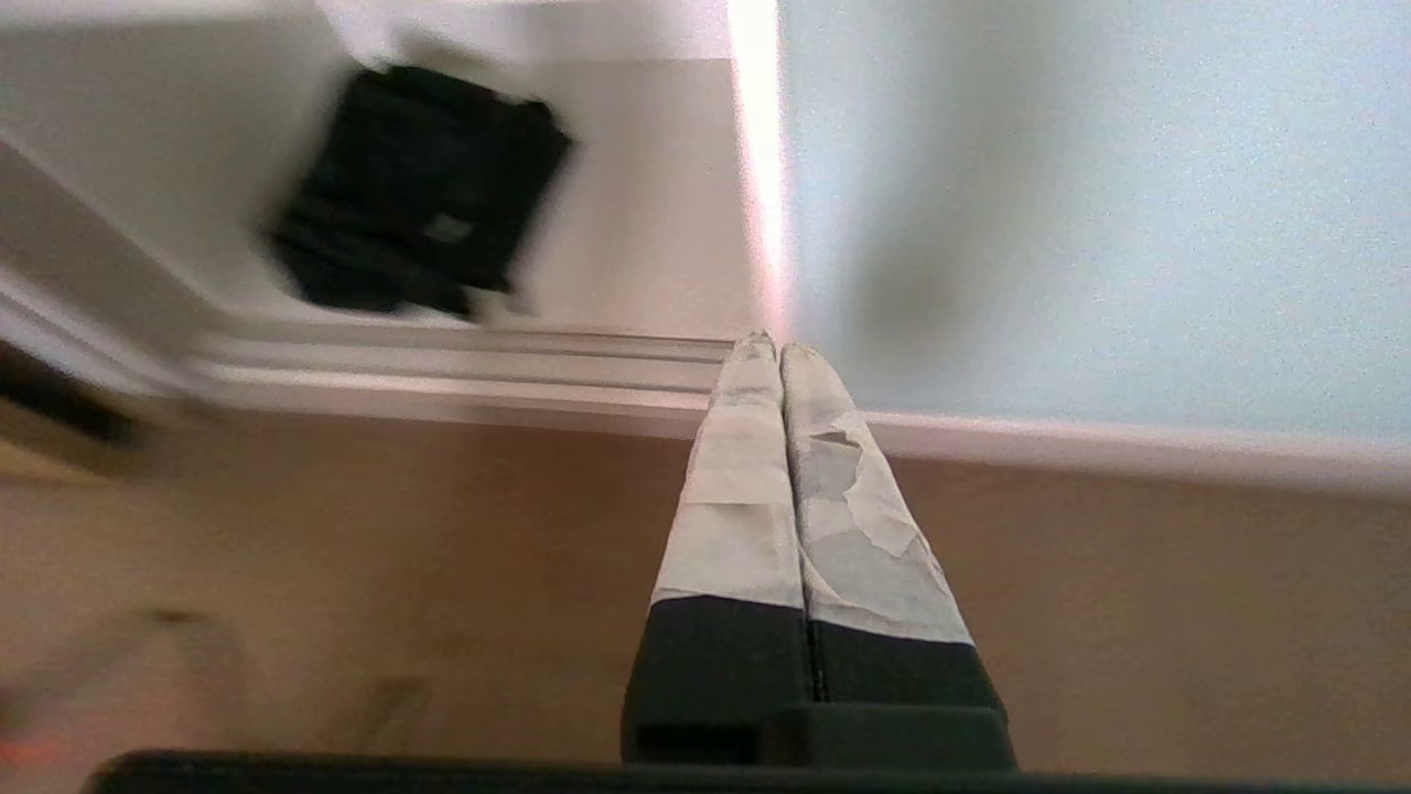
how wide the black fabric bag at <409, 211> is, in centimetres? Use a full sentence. The black fabric bag at <409, 211> is roughly 28.9 centimetres across.
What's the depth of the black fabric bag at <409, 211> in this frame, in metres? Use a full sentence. The distance from the camera to the black fabric bag at <409, 211> is 0.939 metres.
